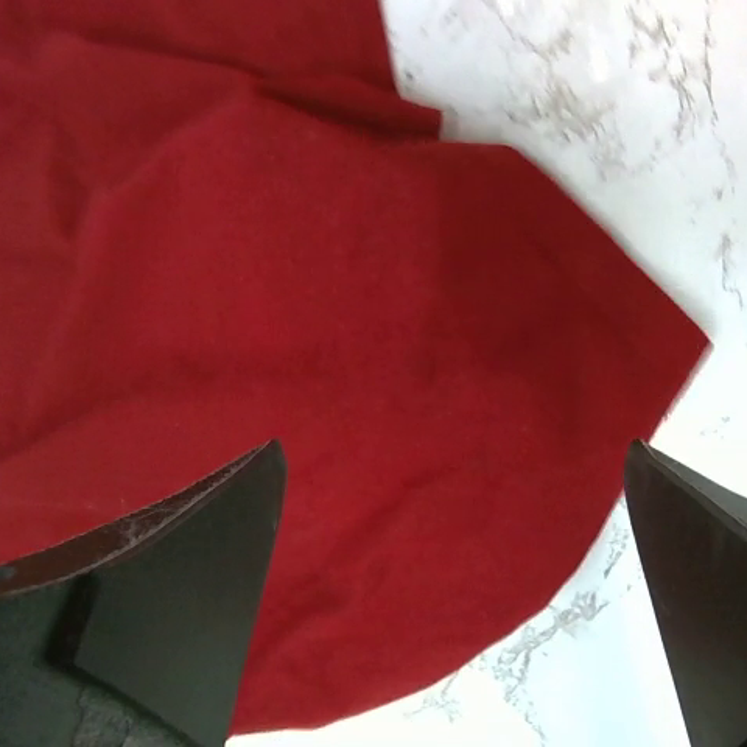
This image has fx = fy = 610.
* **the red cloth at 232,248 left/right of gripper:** left
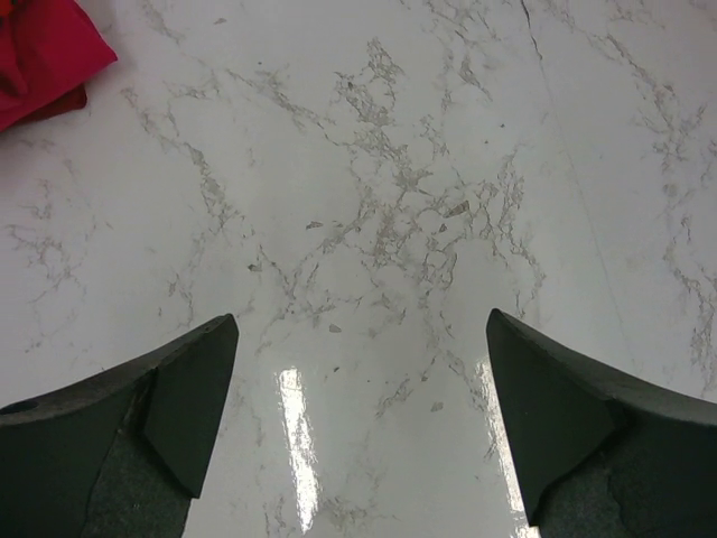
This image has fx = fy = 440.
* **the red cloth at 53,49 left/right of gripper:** left
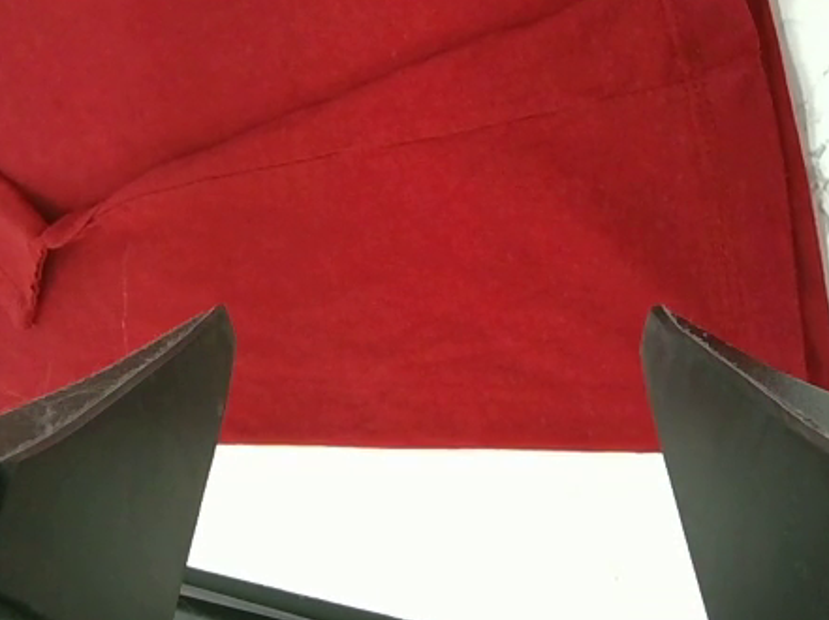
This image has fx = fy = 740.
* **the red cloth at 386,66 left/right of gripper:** left
